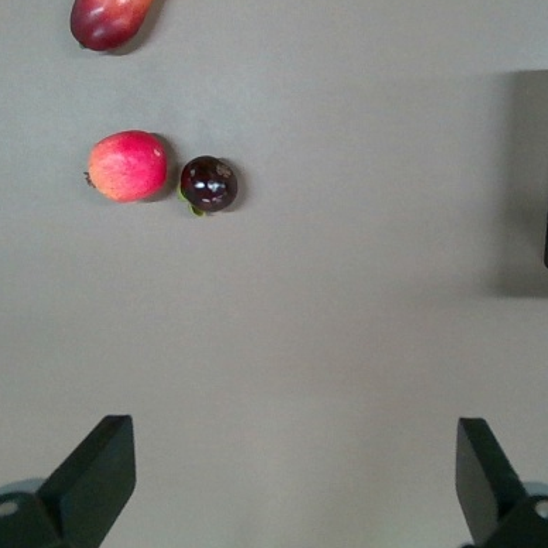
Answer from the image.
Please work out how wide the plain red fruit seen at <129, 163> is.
7.7 centimeters
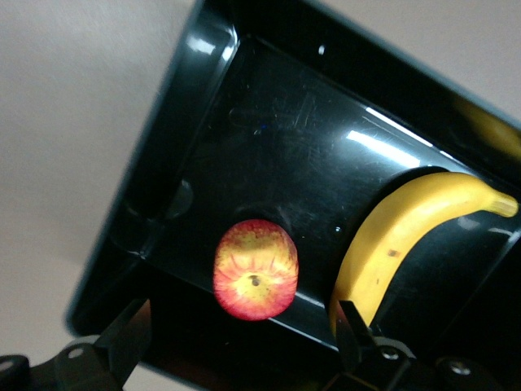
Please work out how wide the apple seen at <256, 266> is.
6.1 centimeters
